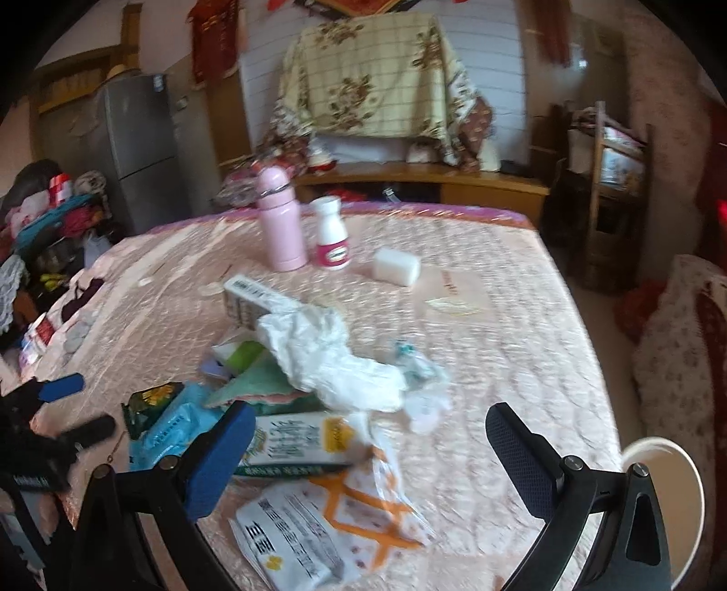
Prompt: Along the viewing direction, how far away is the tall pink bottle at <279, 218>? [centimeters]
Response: About 37.7 centimeters

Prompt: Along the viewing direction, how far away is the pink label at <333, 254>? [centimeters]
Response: About 40.3 centimeters

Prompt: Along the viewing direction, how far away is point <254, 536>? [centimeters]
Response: About 13.1 centimeters

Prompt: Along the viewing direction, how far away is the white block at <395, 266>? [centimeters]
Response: About 35.7 centimeters

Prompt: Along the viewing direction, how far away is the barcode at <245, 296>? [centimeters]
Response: About 26.1 centimeters

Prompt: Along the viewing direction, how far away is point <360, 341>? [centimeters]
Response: About 30.0 centimeters

